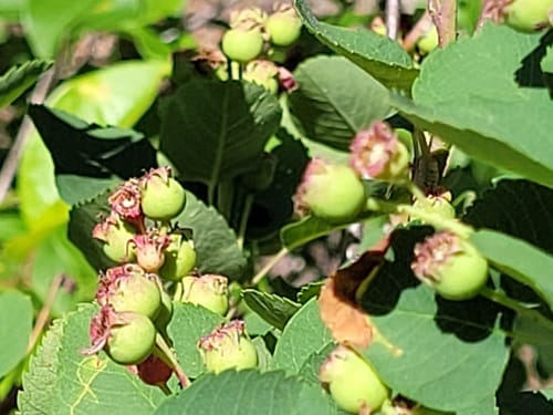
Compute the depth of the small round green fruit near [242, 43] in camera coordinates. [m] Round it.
About 0.38 m
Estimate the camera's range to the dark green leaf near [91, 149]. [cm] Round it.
About 39 cm
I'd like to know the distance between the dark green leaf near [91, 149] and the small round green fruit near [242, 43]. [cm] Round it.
About 4 cm
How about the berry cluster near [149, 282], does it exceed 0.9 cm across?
Yes
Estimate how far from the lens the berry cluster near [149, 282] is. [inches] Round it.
About 11 in
